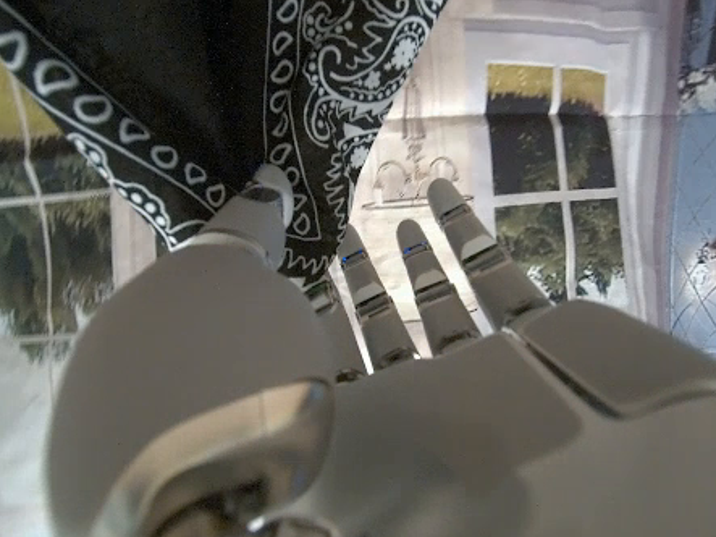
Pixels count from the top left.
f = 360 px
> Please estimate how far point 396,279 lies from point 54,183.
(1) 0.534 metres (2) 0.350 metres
2
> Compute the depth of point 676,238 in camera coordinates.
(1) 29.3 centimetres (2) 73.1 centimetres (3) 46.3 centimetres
3
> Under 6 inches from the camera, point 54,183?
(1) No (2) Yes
1
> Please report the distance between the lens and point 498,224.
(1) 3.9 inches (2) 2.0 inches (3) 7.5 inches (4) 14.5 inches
4
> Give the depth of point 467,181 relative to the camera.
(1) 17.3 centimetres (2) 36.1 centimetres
2
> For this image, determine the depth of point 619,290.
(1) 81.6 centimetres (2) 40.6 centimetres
2
